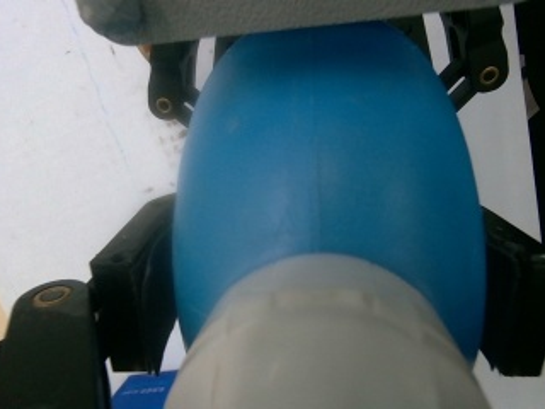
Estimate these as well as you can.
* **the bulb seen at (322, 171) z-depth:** 6.3 cm
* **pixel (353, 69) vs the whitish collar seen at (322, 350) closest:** the whitish collar seen at (322, 350)
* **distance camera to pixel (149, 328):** 7.6 cm
